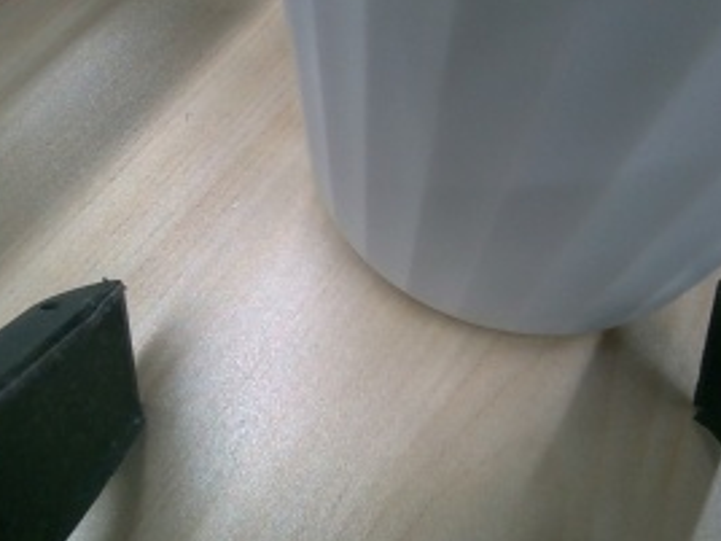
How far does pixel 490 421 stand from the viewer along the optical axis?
0.10 meters

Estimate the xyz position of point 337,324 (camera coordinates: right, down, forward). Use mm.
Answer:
(-4, 10, 105)

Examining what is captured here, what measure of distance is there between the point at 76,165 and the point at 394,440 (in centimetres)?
8.3

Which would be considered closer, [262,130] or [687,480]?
[687,480]

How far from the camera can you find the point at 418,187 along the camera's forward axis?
7.1cm

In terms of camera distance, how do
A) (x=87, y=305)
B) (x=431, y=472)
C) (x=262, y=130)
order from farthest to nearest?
(x=262, y=130) > (x=431, y=472) > (x=87, y=305)

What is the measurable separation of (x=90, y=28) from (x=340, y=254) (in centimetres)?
8.2

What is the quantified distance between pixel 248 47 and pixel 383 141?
0.08 meters

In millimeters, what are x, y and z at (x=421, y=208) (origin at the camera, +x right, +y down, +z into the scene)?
(8, -8, 75)

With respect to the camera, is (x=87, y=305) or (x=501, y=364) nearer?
(x=87, y=305)

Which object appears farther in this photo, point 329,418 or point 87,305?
point 329,418

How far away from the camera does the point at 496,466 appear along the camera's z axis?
96mm

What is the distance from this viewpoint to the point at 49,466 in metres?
0.07

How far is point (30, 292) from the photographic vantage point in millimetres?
105

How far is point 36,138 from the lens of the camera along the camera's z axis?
0.393 ft

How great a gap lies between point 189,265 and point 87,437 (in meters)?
0.04

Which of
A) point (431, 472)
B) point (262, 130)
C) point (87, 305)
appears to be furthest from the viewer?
point (262, 130)

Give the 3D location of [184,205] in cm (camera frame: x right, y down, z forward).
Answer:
(-3.5, -1.3, 11.4)

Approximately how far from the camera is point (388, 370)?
0.10 metres

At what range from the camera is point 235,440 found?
0.315 ft

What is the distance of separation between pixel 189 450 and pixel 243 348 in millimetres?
19

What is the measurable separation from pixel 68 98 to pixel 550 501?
0.12 metres

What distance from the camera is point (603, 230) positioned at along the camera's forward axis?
0.220ft
